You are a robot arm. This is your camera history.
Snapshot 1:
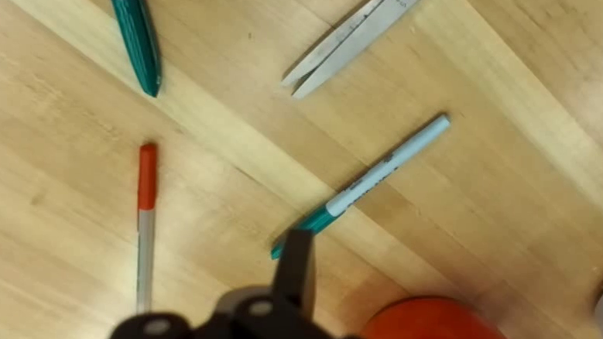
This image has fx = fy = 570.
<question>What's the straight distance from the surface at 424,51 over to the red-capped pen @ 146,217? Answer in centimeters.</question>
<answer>approximately 19.0 cm</answer>
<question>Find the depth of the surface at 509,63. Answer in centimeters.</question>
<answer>approximately 30.3 cm</answer>
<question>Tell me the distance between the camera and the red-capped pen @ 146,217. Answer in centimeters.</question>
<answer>approximately 35.4 cm</answer>
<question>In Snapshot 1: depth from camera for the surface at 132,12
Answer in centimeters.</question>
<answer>approximately 28.7 cm</answer>
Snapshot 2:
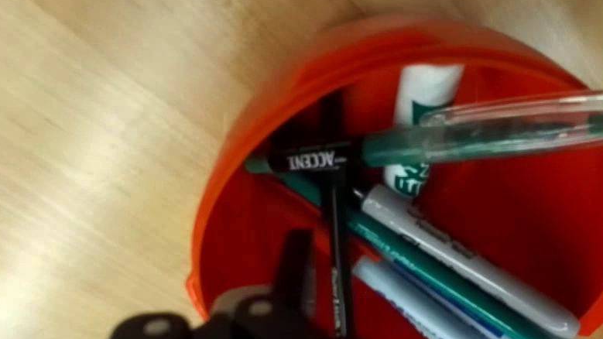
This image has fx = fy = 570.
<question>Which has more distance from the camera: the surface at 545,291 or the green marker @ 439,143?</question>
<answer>the surface at 545,291</answer>
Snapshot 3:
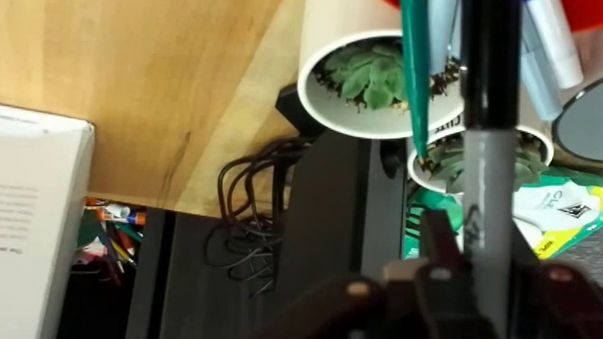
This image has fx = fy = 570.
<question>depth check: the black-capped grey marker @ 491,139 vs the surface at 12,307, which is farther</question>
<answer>the surface at 12,307</answer>
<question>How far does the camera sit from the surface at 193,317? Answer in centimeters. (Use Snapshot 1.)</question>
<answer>approximately 41.0 cm</answer>
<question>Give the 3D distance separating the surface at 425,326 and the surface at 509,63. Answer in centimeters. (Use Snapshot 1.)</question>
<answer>approximately 17.1 cm</answer>
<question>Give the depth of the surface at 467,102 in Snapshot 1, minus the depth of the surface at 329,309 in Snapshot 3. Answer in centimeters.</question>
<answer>20.4 cm</answer>
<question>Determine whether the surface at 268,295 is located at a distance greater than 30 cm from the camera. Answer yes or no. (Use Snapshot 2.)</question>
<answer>no</answer>
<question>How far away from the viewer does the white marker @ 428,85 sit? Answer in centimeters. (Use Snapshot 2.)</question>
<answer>approximately 15.8 cm</answer>
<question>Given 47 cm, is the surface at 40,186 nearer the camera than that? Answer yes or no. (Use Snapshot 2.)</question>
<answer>yes</answer>
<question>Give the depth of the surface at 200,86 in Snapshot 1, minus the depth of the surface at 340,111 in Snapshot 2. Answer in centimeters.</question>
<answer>11.3 cm</answer>
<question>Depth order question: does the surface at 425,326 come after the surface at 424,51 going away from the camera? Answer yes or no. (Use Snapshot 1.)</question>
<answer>yes</answer>
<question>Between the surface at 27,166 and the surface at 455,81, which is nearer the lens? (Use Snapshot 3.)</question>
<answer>the surface at 455,81</answer>
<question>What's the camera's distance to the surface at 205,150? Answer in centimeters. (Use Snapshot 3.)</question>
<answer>approximately 42.2 cm</answer>
